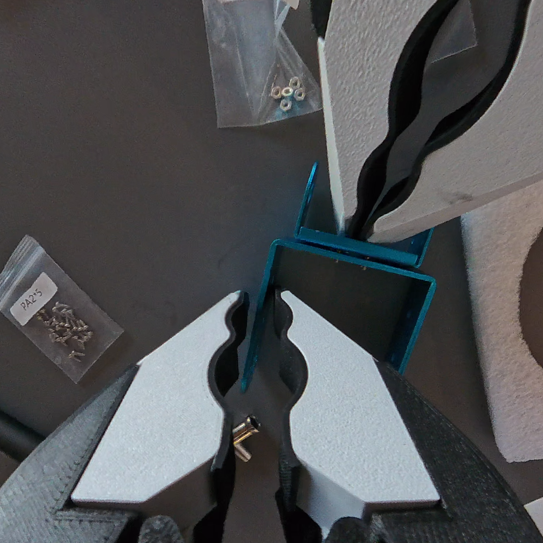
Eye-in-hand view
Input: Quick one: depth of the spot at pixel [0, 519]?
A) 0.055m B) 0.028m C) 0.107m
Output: A)
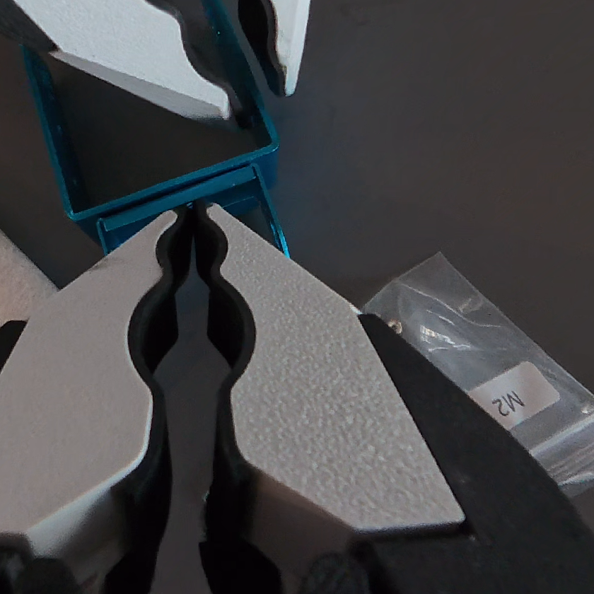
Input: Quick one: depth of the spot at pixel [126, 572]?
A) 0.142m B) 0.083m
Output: A)
